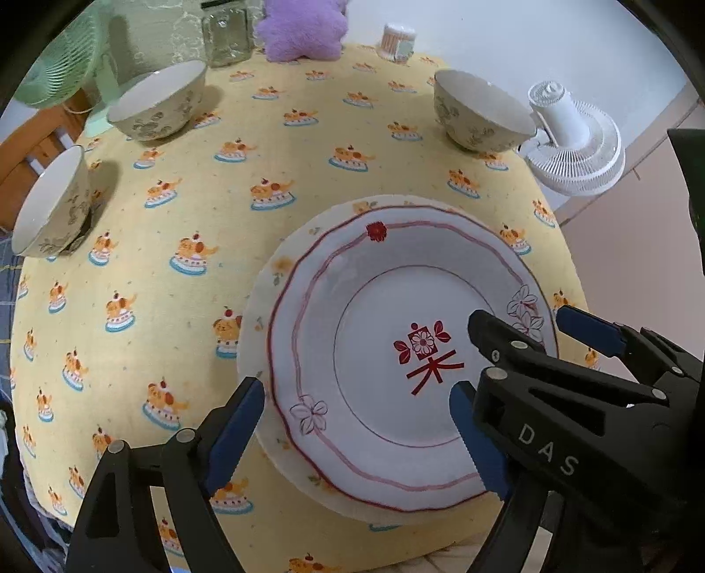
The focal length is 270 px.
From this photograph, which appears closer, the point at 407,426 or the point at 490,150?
the point at 407,426

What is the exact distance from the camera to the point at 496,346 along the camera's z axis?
98 mm

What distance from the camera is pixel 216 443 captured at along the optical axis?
0.07 metres

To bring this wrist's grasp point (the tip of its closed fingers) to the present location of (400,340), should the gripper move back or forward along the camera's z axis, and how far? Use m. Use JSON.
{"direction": "forward", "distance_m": 0.030}

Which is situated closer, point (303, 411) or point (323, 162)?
point (303, 411)

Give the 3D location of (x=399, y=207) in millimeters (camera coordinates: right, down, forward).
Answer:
(27, -62, 158)

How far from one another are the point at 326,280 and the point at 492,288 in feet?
0.36

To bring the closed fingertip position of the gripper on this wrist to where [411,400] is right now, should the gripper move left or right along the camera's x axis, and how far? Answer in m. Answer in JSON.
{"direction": "right", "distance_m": 0.033}

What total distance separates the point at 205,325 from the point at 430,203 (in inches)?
7.03

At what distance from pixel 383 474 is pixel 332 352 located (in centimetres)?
7.4

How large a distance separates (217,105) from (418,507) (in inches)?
17.05

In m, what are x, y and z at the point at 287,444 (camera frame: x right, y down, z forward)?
(-0.034, 0.068, 0.121)

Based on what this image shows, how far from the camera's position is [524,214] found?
0.804ft

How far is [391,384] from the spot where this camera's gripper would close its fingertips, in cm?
3.2

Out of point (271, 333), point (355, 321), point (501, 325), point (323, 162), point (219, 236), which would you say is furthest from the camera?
point (323, 162)

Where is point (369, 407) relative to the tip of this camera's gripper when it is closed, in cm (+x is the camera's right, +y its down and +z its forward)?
(0.8, 2.2, 1.7)

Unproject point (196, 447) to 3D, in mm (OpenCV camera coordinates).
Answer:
(-50, 44, 66)

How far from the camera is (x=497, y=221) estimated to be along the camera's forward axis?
0.766 feet

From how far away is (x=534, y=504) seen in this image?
4.3 cm

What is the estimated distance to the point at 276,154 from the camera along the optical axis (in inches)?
8.59

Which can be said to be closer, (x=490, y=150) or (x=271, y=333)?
(x=271, y=333)

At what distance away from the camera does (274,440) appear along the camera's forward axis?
0.398ft

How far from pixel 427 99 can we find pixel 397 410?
0.38 meters

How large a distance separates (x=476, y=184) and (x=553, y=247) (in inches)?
4.44

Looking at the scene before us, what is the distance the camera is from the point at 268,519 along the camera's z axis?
0.453 ft

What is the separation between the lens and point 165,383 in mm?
154

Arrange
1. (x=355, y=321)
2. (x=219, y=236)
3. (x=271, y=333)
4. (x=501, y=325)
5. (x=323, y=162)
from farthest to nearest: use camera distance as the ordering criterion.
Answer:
(x=323, y=162), (x=219, y=236), (x=355, y=321), (x=271, y=333), (x=501, y=325)
